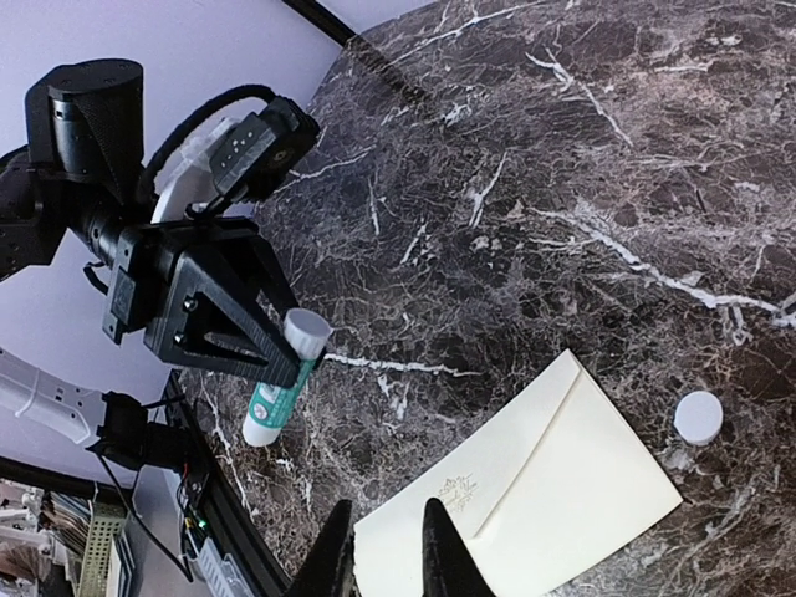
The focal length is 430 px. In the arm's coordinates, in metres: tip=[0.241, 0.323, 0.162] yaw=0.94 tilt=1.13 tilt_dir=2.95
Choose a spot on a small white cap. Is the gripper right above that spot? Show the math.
Small white cap: at (700, 413)
Going straight down, the gripper lands at: (580, 503)
Offset right in the image ≈ 0.071 m
Offset up in the image ≈ 0.030 m
Image right, in the arm's axes = (cos(yaw), sin(yaw)) = (cos(0.94), sin(0.94)) = (0.590, 0.808)
Image up, in the arm's axes = (-sin(yaw), cos(yaw)) = (-0.808, 0.590)
Move = offset right × image right + offset up × image up = 0.071 × (0.590, 0.808) + 0.030 × (-0.808, 0.590) = (0.018, 0.075) m
Target = tip + move = (0.241, 0.323) + (0.018, 0.075) = (0.259, 0.398) m
Distance to move = √(0.018² + 0.075²) = 0.077 m
Lined up (within 0.02 m)? 0.077 ≥ 0.02, so no
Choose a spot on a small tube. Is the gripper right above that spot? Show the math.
Small tube: at (271, 404)
Going straight down, the gripper lands at: (580, 503)
Offset right in the image ≈ -0.115 m
Offset up in the image ≈ 0.056 m
Image right, in the arm's axes = (cos(yaw), sin(yaw)) = (cos(0.94), sin(0.94)) = (0.590, 0.808)
Image up, in the arm's axes = (-sin(yaw), cos(yaw)) = (-0.808, 0.590)
Move = offset right × image right + offset up × image up = -0.115 × (0.590, 0.808) + 0.056 × (-0.808, 0.590) = (-0.113, -0.060) m
Target = tip + move = (0.241, 0.323) + (-0.113, -0.060) = (0.128, 0.263) m
Distance to move = √((-0.113)² + (-0.060)²) = 0.128 m
Lined up (within 0.02 m)? 0.128 ≥ 0.02, so no
